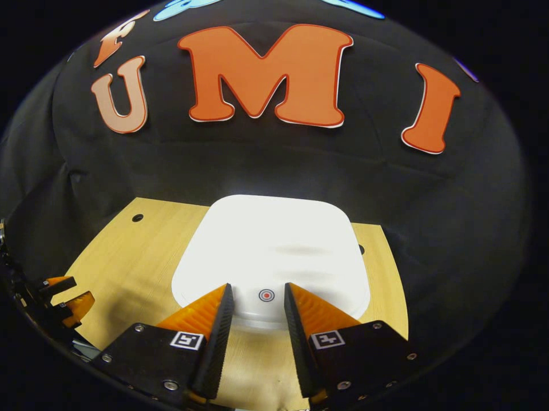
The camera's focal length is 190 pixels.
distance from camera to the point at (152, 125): 36.5 cm
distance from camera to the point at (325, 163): 42.7 cm
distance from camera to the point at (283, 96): 30.2 cm
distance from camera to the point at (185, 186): 55.4 cm
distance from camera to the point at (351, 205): 53.0 cm
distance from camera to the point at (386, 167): 40.4 cm
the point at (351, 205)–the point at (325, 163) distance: 19.0 cm
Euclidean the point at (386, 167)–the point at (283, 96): 31.8 cm
